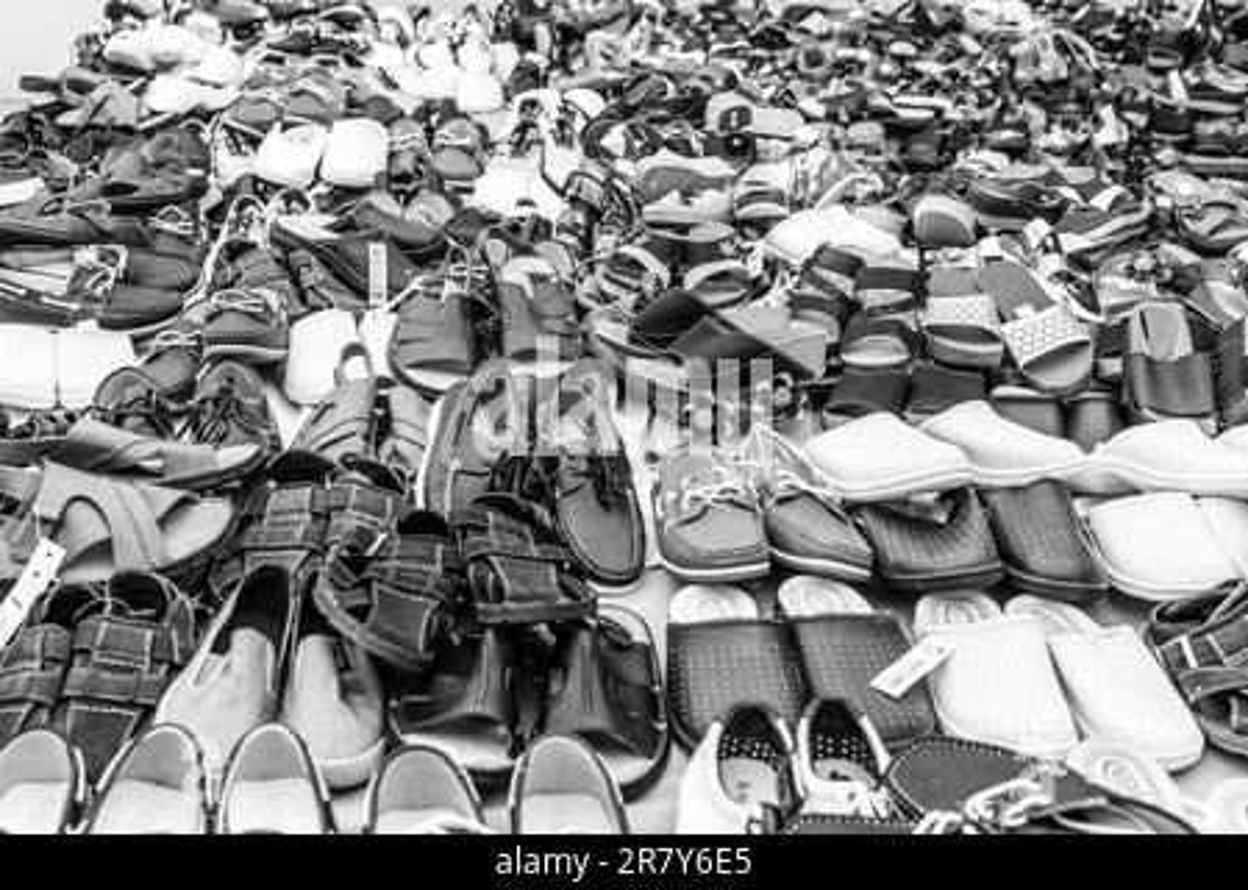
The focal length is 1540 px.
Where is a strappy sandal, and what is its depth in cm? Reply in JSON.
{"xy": [610, 696], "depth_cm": 124.8}
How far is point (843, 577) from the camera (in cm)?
140.7
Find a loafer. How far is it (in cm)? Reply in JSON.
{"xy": [234, 666], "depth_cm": 123.8}
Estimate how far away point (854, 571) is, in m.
1.396
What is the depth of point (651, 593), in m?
1.434
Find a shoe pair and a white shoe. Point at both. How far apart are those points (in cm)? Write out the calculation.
Shoe pair: at (532, 799), depth ≈ 115.7 cm
White shoe: at (737, 774), depth ≈ 122.1 cm
Gap in the image plane ≈ 15.9 cm
Depth gap = 122.1 - 115.7 = 6.4 cm
Distance = sqrt(gap in the image plane^2 + depth gap^2) = sqrt(15.9^2 + 6.4^2) = 17.1 cm
